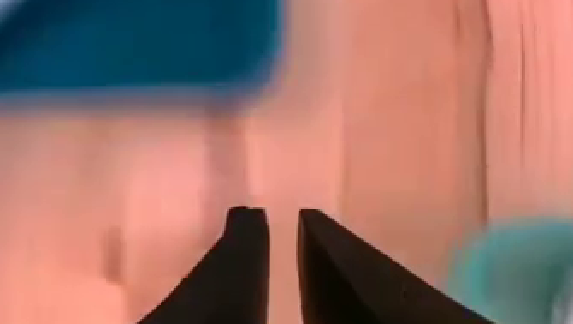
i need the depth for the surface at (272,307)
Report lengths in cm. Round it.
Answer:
Around 22 cm.
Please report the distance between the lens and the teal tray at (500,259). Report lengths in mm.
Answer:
Depth: 219 mm.
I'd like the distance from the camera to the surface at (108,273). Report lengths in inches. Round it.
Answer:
I'd estimate 9 in.
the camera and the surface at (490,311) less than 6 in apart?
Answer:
no
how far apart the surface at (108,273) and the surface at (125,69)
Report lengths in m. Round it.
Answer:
Around 0.09 m, point to point.
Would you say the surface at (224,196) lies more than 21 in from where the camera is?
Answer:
no
